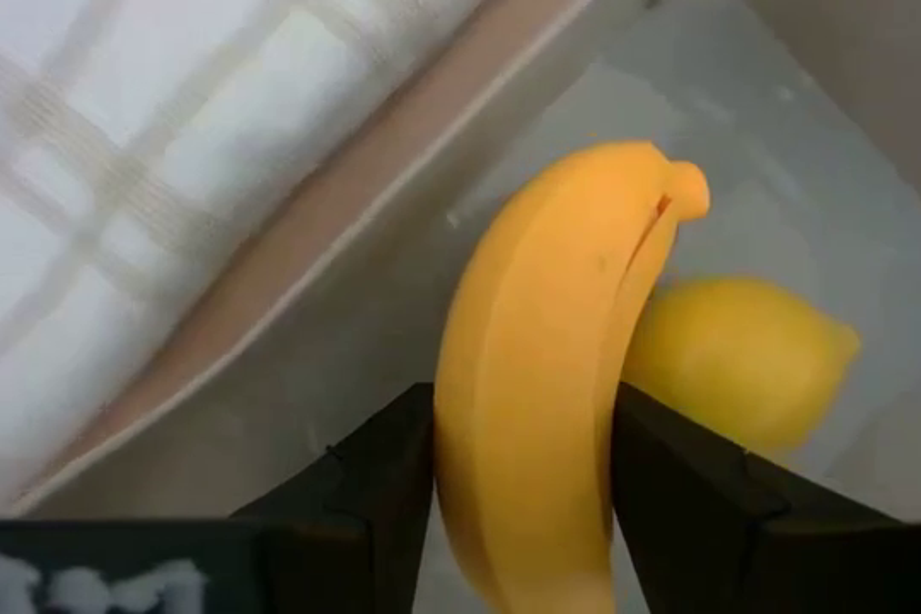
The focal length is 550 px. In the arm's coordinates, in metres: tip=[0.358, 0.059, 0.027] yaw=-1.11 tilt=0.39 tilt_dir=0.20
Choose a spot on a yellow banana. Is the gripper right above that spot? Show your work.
Yellow banana: at (546, 343)
Where the gripper would land: (516, 401)
Offset right in the picture ≈ -0.003 m
Offset up in the picture ≈ 0.013 m
Picture right, in the arm's axes = (cos(yaw), sin(yaw)) = (cos(-1.11), sin(-1.11)) = (0.445, -0.896)
Picture up, in the arm's axes = (-sin(yaw), cos(yaw)) = (0.896, 0.445)
Move = offset right × picture right + offset up × picture up = -0.003 × (0.445, -0.896) + 0.013 × (0.896, 0.445) = (0.010, 0.008) m
Goal = tip + move = (0.358, 0.059) + (0.010, 0.008) = (0.368, 0.067) m
Distance to move = √(0.010² + 0.008²) = 0.013 m
Lined up (within 0.02 m)? 0.013 < 0.02, so yes
